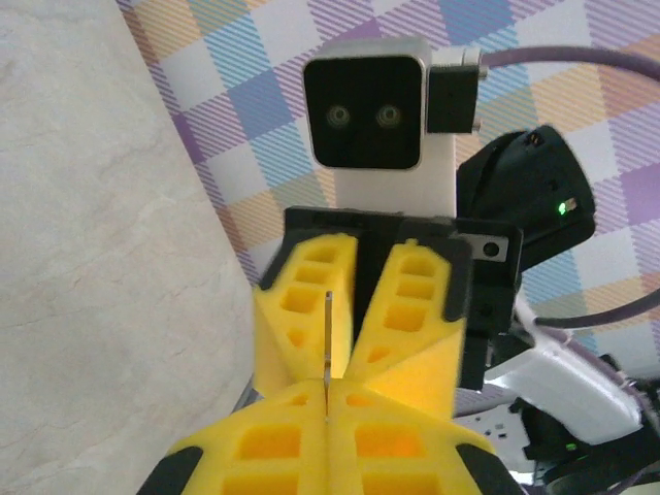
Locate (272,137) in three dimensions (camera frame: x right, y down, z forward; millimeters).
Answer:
(-87, -189, 689)

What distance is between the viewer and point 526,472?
390mm

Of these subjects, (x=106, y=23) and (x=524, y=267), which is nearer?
(x=524, y=267)

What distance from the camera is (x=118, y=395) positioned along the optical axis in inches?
14.99

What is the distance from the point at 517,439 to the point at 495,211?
12.12 inches

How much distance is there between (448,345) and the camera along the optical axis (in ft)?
0.332

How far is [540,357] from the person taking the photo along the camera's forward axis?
288 mm

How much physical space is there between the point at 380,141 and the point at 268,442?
10.9 centimetres

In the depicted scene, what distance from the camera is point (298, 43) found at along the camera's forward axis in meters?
0.635

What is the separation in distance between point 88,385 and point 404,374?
35.8 centimetres

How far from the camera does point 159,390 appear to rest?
431mm

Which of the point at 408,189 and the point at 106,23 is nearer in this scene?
the point at 408,189

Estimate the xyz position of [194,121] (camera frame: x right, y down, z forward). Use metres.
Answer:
(-0.225, -0.222, 0.700)

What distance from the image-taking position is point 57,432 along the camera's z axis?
31.8 centimetres

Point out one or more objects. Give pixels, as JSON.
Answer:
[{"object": "key", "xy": [327, 340]}]

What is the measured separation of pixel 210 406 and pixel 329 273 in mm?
442

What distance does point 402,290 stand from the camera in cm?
12.1

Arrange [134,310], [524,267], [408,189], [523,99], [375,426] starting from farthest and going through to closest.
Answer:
[523,99] → [134,310] → [524,267] → [408,189] → [375,426]
